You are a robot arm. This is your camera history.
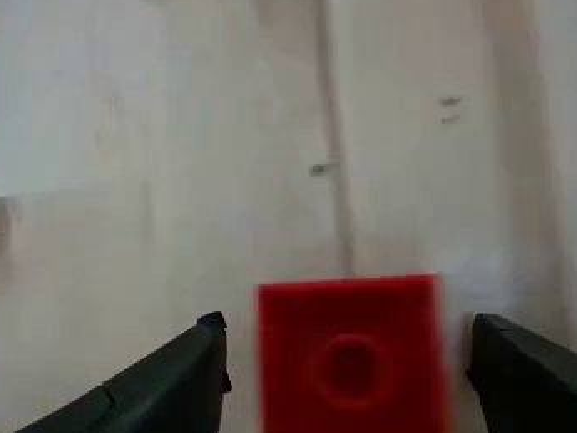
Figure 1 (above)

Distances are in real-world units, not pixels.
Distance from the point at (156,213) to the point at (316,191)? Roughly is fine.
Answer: 4 centimeters
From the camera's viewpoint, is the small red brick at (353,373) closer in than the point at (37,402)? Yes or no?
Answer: yes
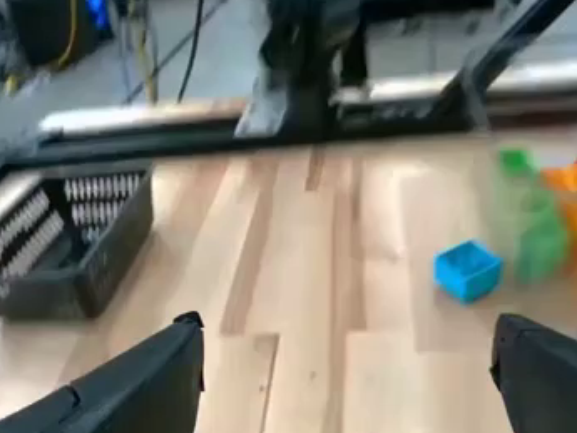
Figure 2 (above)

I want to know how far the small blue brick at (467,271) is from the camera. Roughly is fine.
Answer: 35 centimeters
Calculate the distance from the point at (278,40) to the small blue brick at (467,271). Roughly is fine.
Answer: 30 centimeters
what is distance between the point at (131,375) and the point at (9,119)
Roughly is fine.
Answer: 404 centimeters
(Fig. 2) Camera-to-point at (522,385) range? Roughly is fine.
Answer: 9 centimeters
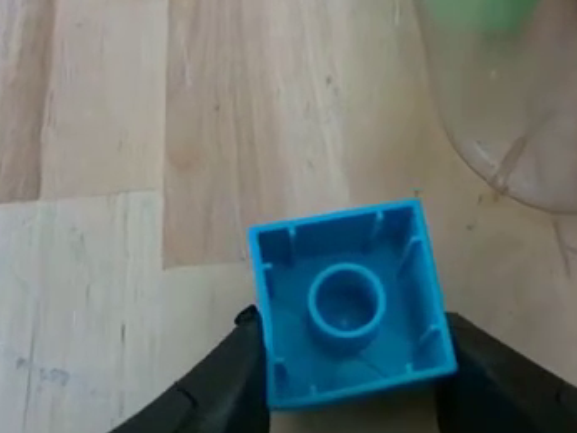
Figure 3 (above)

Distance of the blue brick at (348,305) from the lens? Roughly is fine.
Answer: 10 centimeters
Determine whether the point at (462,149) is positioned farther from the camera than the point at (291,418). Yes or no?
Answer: yes
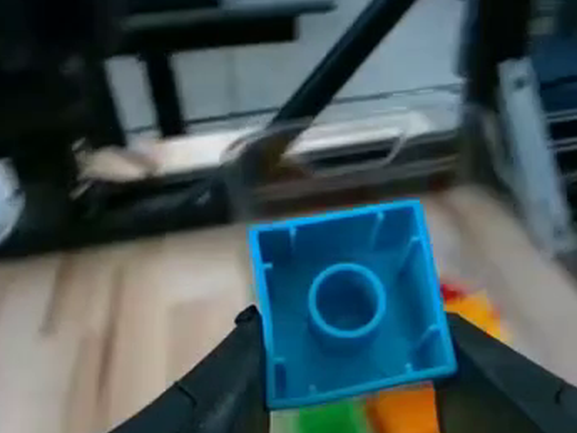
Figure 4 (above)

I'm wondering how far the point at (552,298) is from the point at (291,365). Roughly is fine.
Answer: 31 centimeters
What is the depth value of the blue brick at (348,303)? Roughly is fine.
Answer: 10 centimeters
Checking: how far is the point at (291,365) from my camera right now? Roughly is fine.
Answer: 10 centimeters
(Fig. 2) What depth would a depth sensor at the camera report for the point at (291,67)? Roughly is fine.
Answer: 54 centimeters
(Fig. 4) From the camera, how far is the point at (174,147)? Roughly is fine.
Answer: 56 centimeters
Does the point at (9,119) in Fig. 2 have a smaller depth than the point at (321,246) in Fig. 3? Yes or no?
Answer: no
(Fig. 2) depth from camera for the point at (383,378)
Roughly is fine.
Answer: 31 centimeters
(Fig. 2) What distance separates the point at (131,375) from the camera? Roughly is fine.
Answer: 8 centimeters
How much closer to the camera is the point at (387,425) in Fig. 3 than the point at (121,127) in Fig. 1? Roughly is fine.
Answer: 2 centimeters
